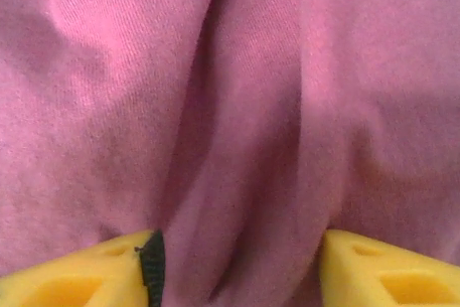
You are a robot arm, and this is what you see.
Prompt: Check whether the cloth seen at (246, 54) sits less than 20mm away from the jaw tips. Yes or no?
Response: No

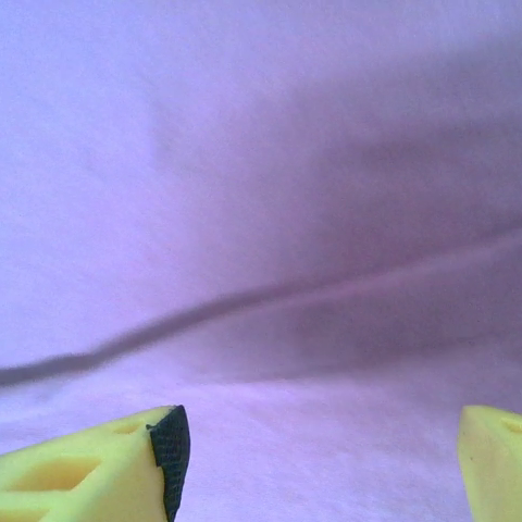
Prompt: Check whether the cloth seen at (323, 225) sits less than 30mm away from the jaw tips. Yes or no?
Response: No

